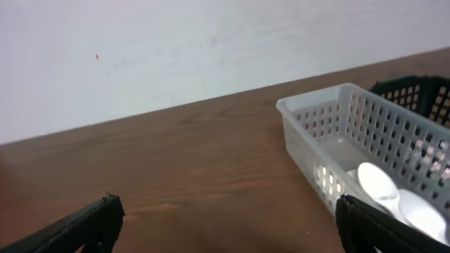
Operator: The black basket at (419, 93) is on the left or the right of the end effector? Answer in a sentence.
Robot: To bring the tool in line with the black basket, nudge it right.
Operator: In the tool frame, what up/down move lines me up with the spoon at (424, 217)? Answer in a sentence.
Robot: In gripper coordinates, the vertical correction needed to align with the spoon at (424, 217) is 124 mm down.
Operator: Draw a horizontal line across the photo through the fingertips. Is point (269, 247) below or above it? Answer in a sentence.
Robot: In the photo, point (269, 247) is below the fingertips.
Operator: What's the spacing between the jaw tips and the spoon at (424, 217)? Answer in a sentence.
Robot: The spoon at (424, 217) sits 269 mm from the gripper's fingertips.
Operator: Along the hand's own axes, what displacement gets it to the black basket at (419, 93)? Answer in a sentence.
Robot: Measured from the fingertips in the gripper's frame, the black basket at (419, 93) lies 296 mm right, 35 mm down and 266 mm forward.
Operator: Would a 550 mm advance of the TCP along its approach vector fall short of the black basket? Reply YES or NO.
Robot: NO
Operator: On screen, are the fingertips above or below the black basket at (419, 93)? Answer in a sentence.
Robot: In the image, the fingertips are below the black basket at (419, 93).
